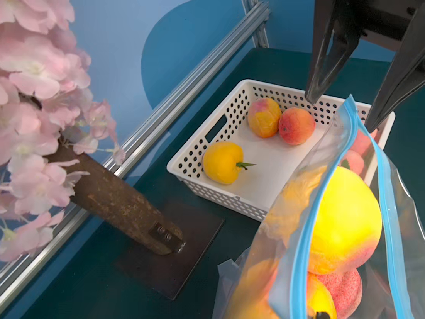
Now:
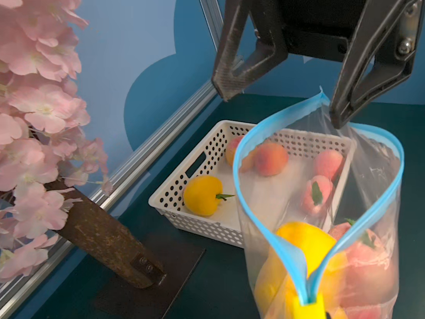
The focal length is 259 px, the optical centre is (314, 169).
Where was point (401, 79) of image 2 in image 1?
moved
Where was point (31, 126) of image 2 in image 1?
[18, 89]
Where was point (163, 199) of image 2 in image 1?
[181, 164]
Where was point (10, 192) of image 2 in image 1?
[4, 166]
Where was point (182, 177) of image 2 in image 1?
[202, 141]
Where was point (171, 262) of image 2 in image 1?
[191, 230]
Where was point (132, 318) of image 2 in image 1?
[152, 283]
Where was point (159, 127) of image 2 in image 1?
[178, 84]
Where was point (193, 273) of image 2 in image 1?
[213, 243]
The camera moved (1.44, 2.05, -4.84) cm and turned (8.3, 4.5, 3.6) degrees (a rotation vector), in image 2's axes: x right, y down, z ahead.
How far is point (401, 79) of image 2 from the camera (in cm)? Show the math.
Same point in image 1: it moved, so can't triangulate
Estimated depth ≈ 16.5 cm
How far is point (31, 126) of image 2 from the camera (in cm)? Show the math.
Same point in image 1: (18, 89)
Lens distortion: small
Corrected for the turn = (18, 89) rotated by (-8.3, -4.5, -3.6) degrees = (-27, 143)
Shift in x = -27 - 31 = -58 px
Pixels from centre = -27 - 314 = -341 px
Depth = (focal length * move right - pixels from centre * move ahead) / shift = (259 * 1.44 - (-341) * (-4.84)) / (-58) = (372.96 - 1650.44) / (-58) = -1277.48 / (-58) = 22.0 cm
